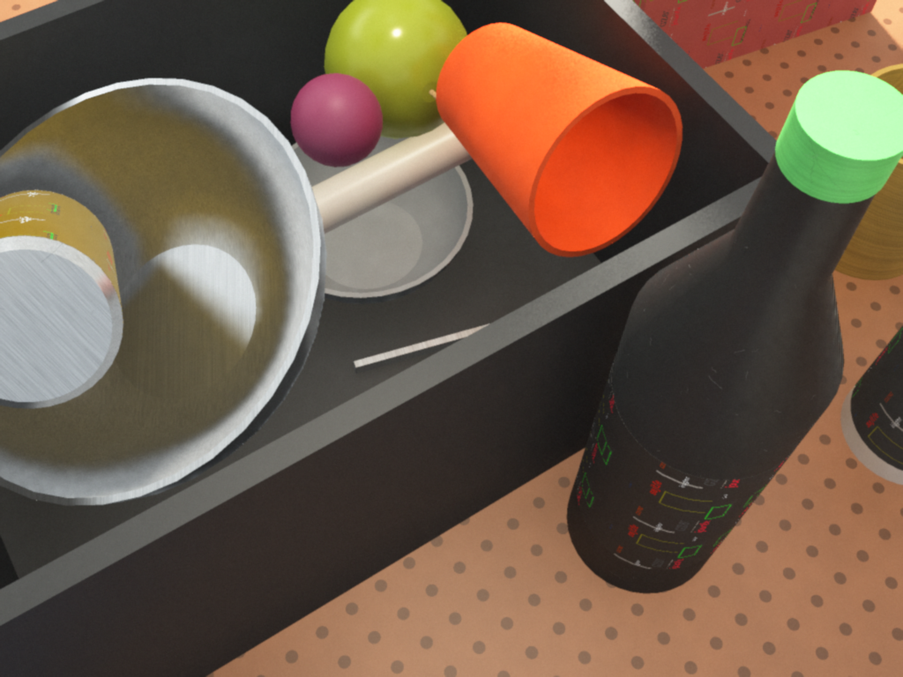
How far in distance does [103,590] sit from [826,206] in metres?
0.26

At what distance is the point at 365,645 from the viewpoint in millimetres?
476

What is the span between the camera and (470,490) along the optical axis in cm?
47.5

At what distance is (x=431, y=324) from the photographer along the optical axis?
1.847 ft

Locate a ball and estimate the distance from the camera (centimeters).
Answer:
[336, 120], 44.0 centimeters

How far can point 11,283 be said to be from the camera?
1.161 ft

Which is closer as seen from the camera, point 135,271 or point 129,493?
point 129,493

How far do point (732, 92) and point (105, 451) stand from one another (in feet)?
1.51

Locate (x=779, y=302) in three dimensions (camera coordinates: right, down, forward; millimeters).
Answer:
(98, -11, 296)

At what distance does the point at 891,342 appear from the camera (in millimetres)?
486

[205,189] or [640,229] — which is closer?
[205,189]

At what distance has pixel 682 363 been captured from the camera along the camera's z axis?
1.063 ft

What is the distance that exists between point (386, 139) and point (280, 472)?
29.9cm

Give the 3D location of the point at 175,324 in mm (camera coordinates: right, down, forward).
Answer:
(-133, -7, 474)

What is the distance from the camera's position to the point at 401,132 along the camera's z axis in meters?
0.49

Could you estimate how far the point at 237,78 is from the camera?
534 millimetres

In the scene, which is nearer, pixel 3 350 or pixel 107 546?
pixel 107 546

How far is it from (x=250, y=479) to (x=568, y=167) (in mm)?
224
